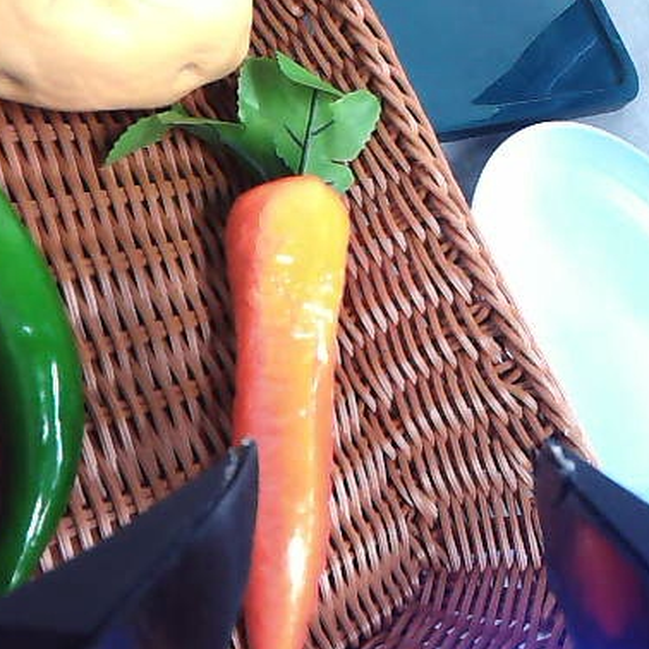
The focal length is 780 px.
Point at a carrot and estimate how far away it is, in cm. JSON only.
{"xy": [289, 224], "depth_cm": 23.0}
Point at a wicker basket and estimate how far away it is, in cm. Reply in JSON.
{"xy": [438, 625], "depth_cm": 9.1}
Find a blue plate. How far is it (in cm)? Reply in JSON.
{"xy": [605, 249], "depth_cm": 40.1}
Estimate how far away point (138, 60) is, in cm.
21.7
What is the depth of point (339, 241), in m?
0.239
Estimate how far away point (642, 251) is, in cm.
41.9
